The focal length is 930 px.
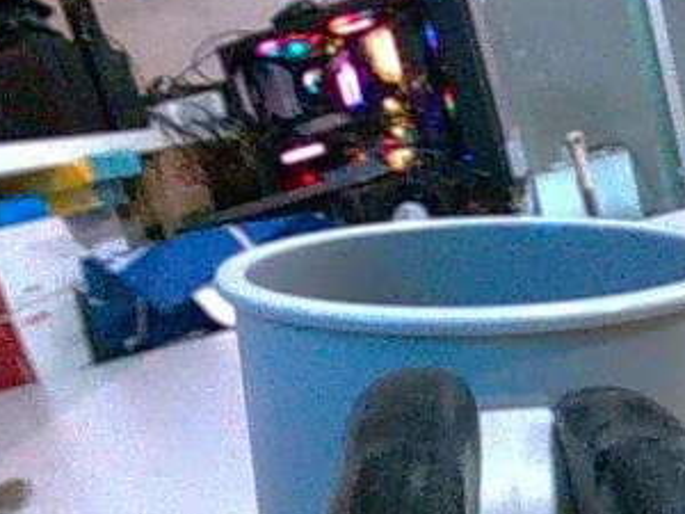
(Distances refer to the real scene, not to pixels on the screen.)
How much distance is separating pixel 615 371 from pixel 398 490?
60 millimetres

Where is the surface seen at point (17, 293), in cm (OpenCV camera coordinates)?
(-38.2, 4.6, 113.7)

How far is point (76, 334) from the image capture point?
47.83 inches

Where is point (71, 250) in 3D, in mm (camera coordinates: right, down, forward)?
(-349, -6, 1249)

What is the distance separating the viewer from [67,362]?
1.187m

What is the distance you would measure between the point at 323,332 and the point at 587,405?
4.5 centimetres

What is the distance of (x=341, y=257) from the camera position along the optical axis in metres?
0.198

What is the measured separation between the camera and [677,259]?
0.172 meters

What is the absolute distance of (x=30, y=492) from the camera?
1.982 ft

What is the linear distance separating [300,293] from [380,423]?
0.108m

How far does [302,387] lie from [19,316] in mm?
1065

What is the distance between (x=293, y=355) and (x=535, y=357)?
3.8 centimetres

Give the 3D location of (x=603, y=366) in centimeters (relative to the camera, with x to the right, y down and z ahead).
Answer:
(3.4, 1.4, 11.7)

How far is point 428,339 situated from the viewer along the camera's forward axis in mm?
115

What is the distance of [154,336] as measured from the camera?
3.814 ft

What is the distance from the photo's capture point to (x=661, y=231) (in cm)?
17.7

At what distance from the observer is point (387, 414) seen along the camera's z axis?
83 mm
